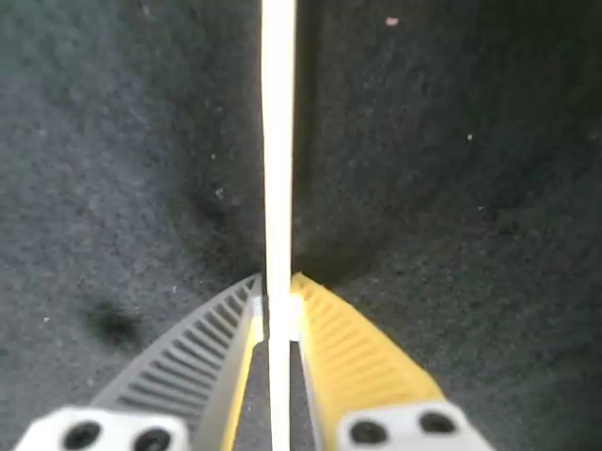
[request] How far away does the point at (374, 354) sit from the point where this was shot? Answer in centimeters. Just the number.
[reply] 9.5
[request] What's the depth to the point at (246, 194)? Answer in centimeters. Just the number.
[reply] 9.2
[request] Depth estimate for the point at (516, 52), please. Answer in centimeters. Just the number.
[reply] 8.3
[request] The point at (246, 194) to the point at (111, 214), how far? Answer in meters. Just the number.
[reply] 0.029
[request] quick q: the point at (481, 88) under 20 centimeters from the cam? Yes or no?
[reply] Yes
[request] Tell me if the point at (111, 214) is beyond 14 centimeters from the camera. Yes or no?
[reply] No
